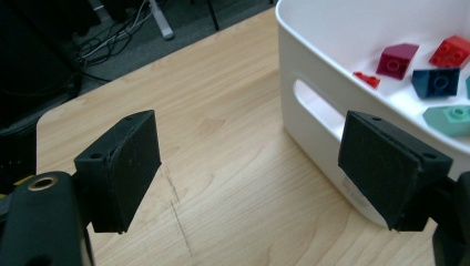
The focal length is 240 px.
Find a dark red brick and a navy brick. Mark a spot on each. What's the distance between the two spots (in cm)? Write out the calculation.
Dark red brick: at (397, 59), depth ~ 28.2 cm
Navy brick: at (440, 82), depth ~ 26.7 cm
Gap across the image ~ 4.9 cm
Depth gap = 28.2 - 26.7 = 1.5 cm
Distance = sqrt(gap across the image**2 + depth gap**2) = sqrt(4.9**2 + 1.5**2) = 5.1 cm
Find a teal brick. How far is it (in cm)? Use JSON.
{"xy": [455, 119], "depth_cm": 23.0}
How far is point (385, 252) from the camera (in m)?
0.207
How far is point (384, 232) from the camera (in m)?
0.216
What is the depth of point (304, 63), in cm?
16.5
